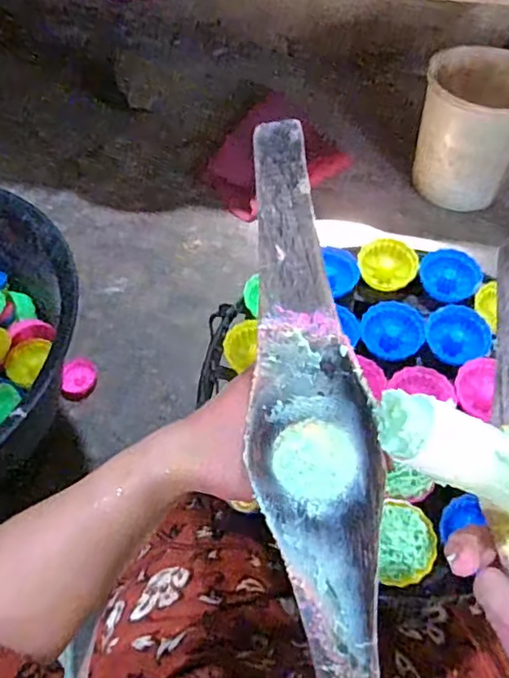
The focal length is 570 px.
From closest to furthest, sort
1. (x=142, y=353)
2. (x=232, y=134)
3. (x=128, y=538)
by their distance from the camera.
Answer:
(x=128, y=538) < (x=142, y=353) < (x=232, y=134)

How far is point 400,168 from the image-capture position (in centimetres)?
127.5

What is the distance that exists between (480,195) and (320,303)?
102.2cm

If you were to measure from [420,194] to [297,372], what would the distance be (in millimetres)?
1046

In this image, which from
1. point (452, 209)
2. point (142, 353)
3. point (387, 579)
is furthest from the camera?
point (452, 209)

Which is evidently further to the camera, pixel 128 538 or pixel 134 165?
pixel 134 165

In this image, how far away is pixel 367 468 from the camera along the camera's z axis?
0.264 metres

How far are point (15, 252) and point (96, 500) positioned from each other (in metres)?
0.495

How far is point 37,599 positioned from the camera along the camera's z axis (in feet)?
1.074

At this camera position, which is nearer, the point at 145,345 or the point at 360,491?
the point at 360,491

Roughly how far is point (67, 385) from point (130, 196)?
524 millimetres

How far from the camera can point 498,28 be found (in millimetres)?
1297

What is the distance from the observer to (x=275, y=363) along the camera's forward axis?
0.261 m

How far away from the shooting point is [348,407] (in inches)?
10.28

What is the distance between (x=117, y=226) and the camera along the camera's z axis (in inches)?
46.82

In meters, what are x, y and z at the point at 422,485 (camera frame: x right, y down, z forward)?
(0.134, 0.117, 0.456)

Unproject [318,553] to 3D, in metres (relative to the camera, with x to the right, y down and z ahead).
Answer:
(0.030, 0.101, 0.269)

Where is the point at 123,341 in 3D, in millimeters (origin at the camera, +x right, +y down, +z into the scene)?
(-238, 5, 1055)

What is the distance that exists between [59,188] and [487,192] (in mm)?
901

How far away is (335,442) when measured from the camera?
26.4 centimetres

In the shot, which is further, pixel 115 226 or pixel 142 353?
pixel 115 226

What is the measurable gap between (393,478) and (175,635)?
25.8 cm

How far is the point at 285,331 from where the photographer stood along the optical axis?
0.258m
